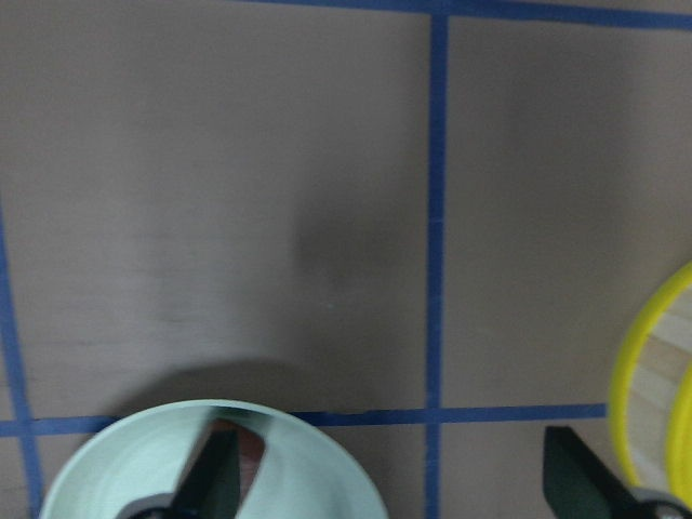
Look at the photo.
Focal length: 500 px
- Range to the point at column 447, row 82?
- 28cm
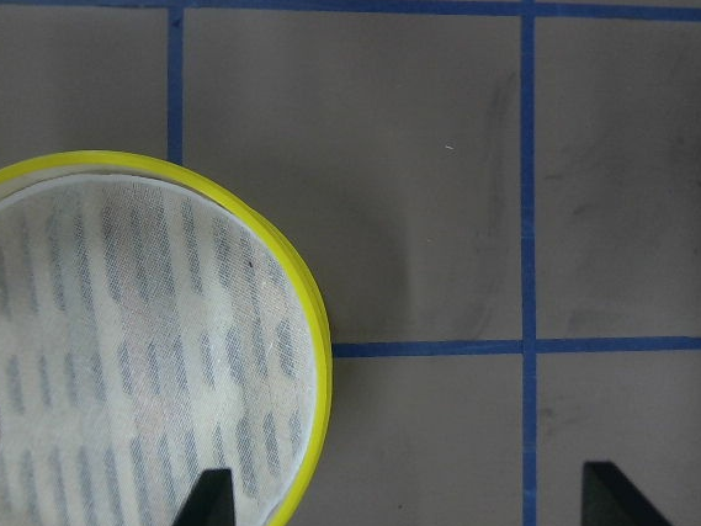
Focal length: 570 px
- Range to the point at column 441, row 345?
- 39cm
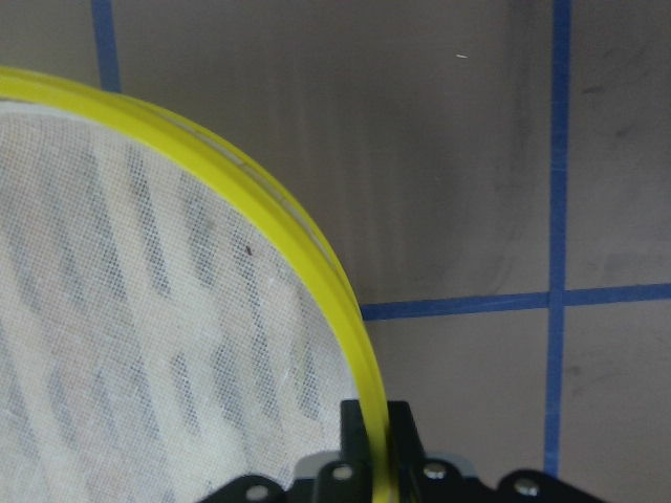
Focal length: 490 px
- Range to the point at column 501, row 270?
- 28cm
